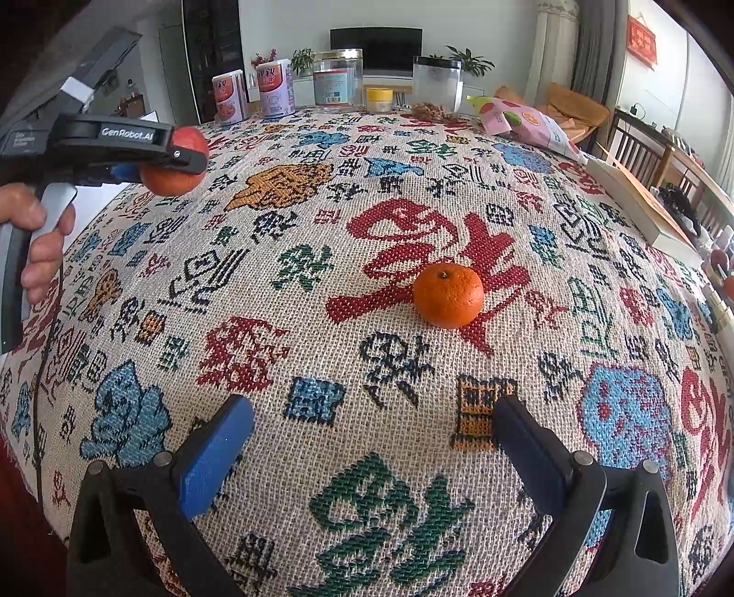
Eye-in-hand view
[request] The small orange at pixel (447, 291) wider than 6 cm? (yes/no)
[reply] no
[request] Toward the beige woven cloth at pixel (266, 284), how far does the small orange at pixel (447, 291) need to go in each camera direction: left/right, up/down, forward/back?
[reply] left: 9 cm, then up: 1 cm, then forward: 3 cm
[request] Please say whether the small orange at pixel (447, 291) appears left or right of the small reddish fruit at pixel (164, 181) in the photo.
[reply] right
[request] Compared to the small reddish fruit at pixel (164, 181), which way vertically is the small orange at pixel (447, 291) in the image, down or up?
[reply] down
